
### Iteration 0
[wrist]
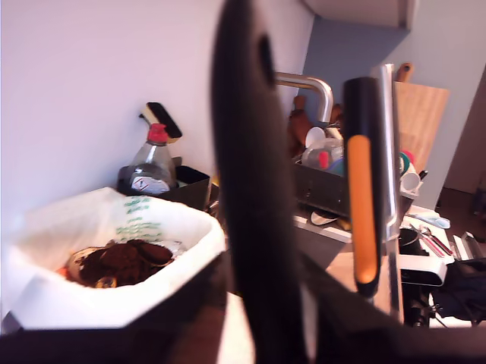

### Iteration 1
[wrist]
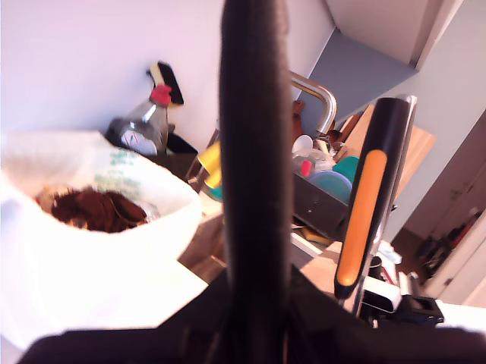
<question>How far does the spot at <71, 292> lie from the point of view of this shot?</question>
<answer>About 320mm</answer>
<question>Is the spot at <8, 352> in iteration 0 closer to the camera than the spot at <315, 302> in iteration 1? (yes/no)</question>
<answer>Yes</answer>
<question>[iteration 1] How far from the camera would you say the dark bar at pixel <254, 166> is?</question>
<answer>About 75mm</answer>
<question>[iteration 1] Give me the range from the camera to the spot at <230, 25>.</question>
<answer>About 72mm</answer>
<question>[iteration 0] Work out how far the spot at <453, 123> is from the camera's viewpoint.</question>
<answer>About 1510mm</answer>
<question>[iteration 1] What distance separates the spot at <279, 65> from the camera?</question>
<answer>About 73mm</answer>
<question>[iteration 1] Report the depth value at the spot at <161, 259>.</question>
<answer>About 425mm</answer>
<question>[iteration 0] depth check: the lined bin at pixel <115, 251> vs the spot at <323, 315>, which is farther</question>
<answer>The lined bin at pixel <115, 251></answer>
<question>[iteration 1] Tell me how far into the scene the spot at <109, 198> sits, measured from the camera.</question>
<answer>About 444mm</answer>
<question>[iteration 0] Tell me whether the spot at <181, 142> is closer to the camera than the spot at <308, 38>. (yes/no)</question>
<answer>Yes</answer>
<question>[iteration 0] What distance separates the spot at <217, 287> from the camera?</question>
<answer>About 112mm</answer>
